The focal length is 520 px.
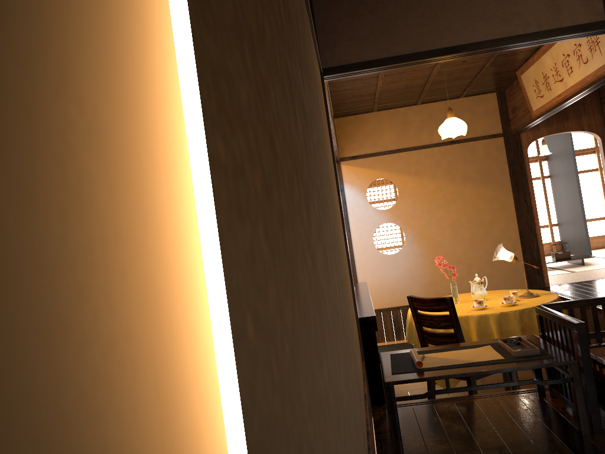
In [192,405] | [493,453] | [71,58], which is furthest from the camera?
[493,453]

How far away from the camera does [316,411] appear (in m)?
0.50

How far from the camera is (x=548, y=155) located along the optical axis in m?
10.7

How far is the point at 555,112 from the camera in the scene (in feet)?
18.1

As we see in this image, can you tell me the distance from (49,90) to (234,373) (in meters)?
3.17

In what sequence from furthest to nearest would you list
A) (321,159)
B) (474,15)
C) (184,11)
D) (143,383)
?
1. (184,11)
2. (474,15)
3. (321,159)
4. (143,383)

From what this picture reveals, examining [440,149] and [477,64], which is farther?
[440,149]

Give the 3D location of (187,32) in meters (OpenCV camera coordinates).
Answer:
(-0.73, -1.14, 3.32)

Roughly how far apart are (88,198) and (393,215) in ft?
22.3

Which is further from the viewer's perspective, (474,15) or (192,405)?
(474,15)

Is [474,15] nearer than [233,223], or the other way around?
[233,223]

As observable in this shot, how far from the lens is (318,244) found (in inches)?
33.7

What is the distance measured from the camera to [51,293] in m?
0.21

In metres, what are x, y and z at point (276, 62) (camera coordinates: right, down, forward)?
(-0.03, -0.18, 0.61)

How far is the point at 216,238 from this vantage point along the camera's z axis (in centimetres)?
325

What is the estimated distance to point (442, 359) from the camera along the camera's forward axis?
2.70 metres

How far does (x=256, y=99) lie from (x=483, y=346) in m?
2.73

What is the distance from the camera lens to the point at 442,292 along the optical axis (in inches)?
269

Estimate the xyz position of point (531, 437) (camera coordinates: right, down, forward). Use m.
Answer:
(1.06, 1.04, 2.42)

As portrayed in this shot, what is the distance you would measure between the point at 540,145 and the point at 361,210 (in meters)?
10.2

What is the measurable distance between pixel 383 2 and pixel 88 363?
3245mm

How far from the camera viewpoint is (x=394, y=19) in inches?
123

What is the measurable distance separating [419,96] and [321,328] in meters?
6.24
